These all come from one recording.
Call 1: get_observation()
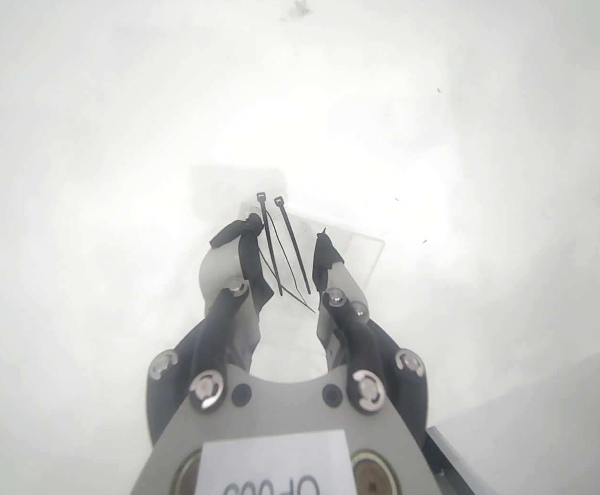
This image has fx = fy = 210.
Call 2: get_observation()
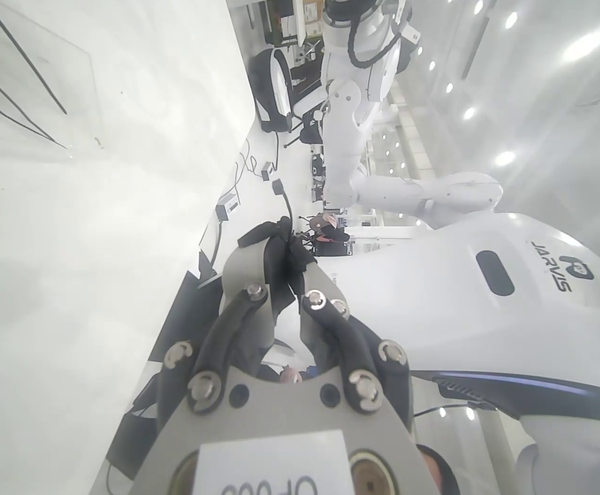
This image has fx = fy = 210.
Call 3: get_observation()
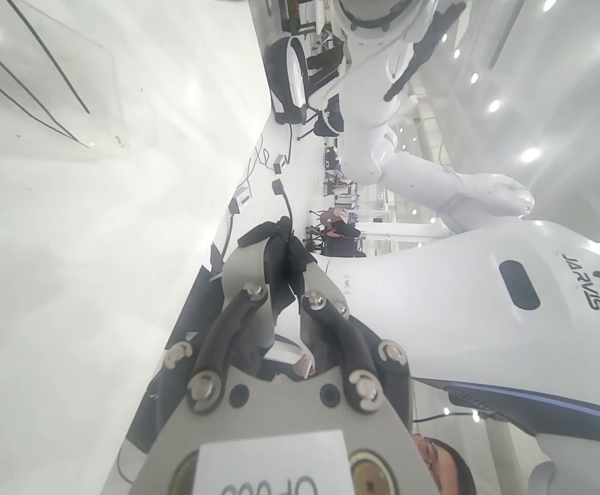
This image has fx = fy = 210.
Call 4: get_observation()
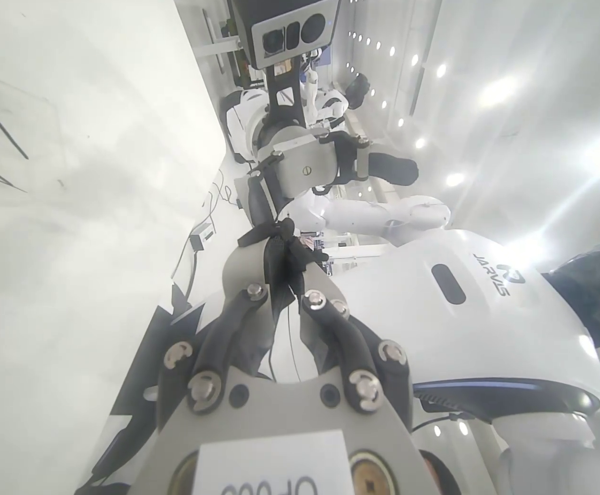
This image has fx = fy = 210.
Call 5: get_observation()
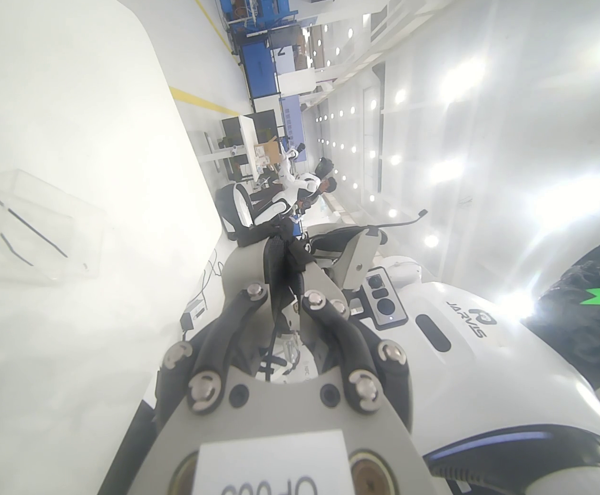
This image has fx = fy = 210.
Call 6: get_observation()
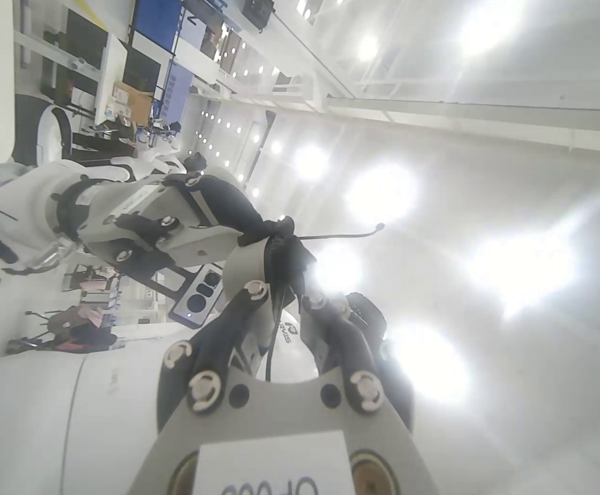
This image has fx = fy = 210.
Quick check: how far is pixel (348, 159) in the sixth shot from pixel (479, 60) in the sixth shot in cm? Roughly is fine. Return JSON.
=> {"answer_cm": 211}
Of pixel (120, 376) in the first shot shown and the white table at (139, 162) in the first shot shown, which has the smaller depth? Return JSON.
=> {"answer": "white table at (139, 162) in the first shot shown"}
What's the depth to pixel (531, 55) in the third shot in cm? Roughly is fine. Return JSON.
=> {"answer_cm": 347}
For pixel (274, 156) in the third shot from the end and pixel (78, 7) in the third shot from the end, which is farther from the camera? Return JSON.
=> {"answer": "pixel (78, 7) in the third shot from the end"}
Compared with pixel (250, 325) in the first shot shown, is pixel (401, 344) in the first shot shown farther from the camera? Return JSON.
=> {"answer": true}
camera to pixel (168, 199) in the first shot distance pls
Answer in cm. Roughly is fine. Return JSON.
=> {"answer_cm": 15}
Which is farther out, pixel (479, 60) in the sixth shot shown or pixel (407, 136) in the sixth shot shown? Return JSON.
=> {"answer": "pixel (407, 136) in the sixth shot shown"}
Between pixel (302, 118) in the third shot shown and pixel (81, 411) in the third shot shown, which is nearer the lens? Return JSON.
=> {"answer": "pixel (81, 411) in the third shot shown"}
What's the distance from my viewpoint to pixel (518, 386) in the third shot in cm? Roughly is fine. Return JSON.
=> {"answer_cm": 27}
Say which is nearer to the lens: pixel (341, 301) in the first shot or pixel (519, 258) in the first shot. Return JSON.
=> {"answer": "pixel (341, 301) in the first shot"}
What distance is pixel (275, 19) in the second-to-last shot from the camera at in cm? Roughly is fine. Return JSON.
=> {"answer_cm": 404}
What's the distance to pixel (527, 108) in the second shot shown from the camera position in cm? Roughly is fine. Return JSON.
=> {"answer_cm": 340}
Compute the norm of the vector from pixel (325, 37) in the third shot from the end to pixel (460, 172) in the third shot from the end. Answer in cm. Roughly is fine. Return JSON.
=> {"answer_cm": 526}
